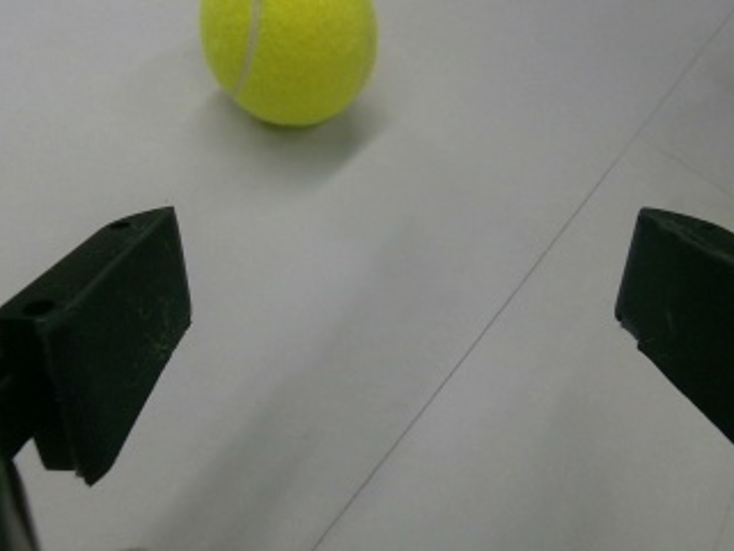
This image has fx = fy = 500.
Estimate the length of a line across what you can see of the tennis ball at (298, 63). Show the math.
Actual size ≈ 5.9 cm
Edge pixels: (209, 63), (372, 63)
Apparent size = 372 - 209 = 163 px
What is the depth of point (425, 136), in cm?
22.0
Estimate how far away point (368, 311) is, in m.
0.171
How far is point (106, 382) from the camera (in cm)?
7.1
